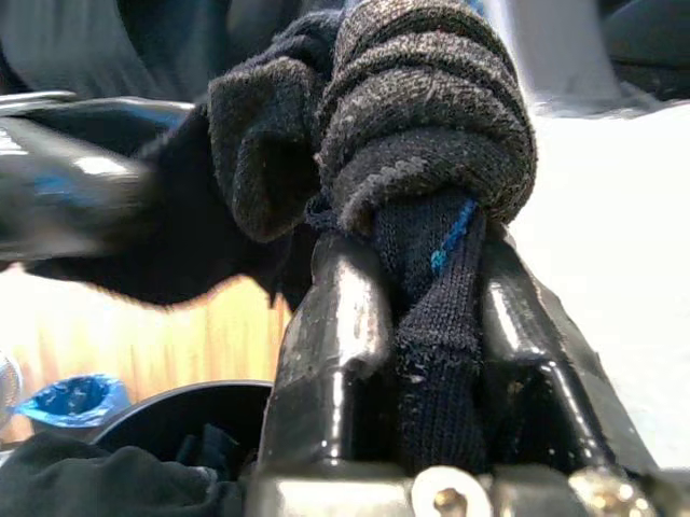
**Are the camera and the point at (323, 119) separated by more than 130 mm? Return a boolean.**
False

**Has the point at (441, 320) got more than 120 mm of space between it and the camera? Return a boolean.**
False

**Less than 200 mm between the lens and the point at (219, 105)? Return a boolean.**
True

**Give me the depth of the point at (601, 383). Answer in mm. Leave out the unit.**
60

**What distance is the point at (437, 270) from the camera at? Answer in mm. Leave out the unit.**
65

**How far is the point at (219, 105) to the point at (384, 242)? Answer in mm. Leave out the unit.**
56

